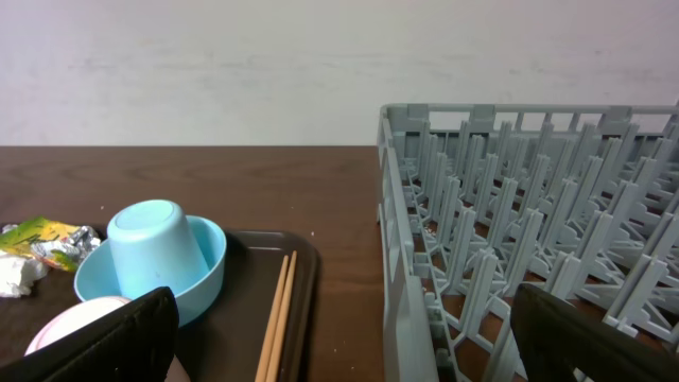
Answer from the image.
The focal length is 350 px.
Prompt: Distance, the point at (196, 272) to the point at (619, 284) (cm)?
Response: Estimated: 37.0 cm.

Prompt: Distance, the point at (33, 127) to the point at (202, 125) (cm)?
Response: Estimated: 32.0 cm.

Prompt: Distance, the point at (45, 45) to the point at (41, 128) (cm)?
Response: Estimated: 16.0 cm.

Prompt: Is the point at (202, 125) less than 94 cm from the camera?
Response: Yes

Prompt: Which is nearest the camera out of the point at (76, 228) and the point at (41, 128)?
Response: The nearer one is the point at (76, 228).

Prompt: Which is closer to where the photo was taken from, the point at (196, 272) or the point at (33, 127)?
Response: That would be the point at (196, 272).

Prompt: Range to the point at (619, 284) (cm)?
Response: 30.2 cm or so.

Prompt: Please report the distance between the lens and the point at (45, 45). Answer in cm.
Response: Roughly 55.7 cm.

